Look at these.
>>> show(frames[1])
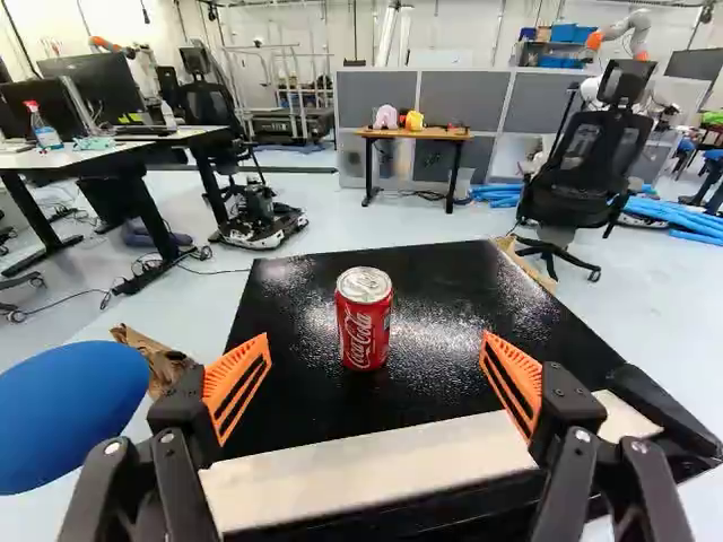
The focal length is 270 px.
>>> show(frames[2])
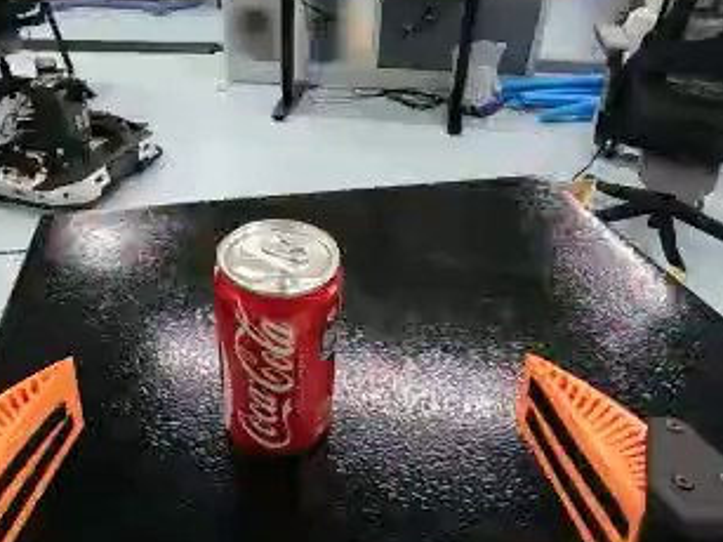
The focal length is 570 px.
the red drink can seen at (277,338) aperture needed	5.2 centimeters
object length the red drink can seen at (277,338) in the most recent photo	11.7 centimeters
